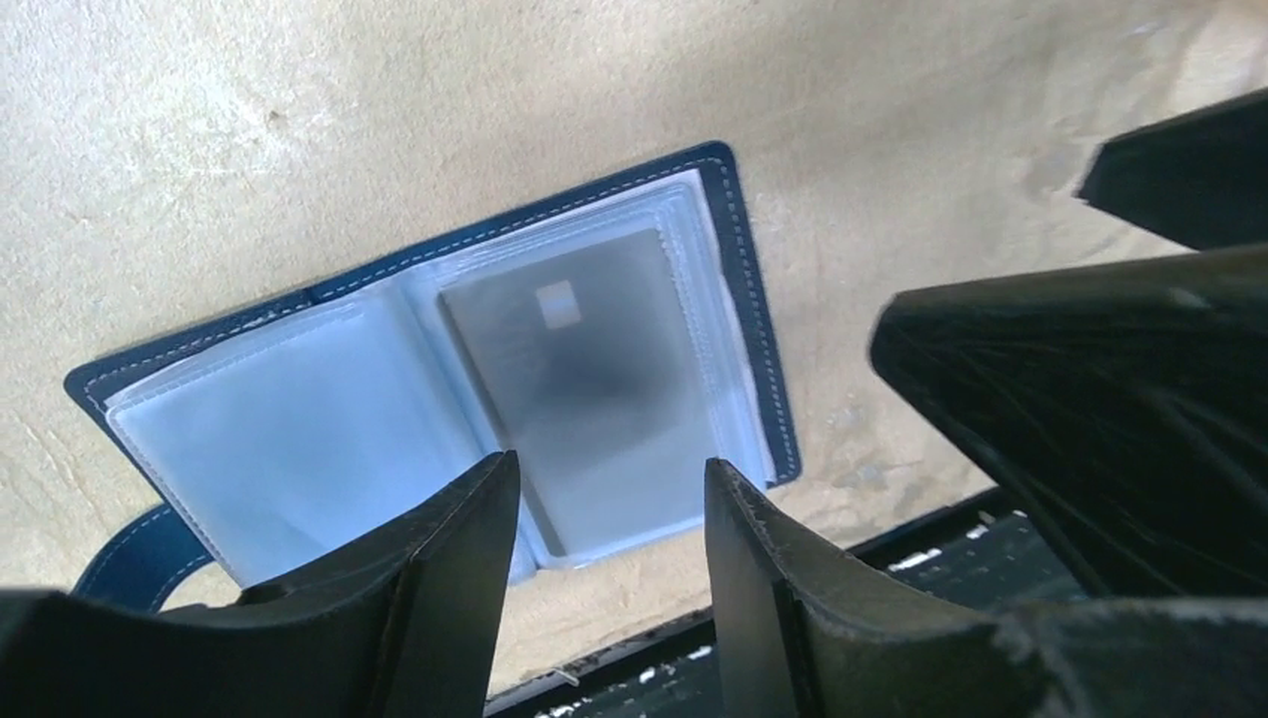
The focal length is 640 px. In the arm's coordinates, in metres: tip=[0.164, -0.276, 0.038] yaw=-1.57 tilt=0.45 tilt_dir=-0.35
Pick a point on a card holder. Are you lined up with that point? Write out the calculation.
Card holder: pixel (556, 337)
Where the gripper would land: (598, 423)
Gap right in the picture ~ -0.010 m
Gap up in the picture ~ 0.025 m
Picture right, in the arm's axes = (cos(yaw), sin(yaw)) = (cos(-1.57), sin(-1.57)) = (0.001, -1.000)
Picture up, in the arm's axes = (-sin(yaw), cos(yaw)) = (1.000, 0.001)
Move = gap right * picture right + gap up * picture up = -0.010 * (0.001, -1.000) + 0.025 * (1.000, 0.001) = (0.025, 0.010) m
Goal = tip + move = (0.164, -0.276) + (0.025, 0.010) = (0.189, -0.266) m
Length of the move = sqrt(0.025**2 + 0.010**2) = 0.027 m
Lined up (within 0.02 m)? 0.027 >= 0.02, so no
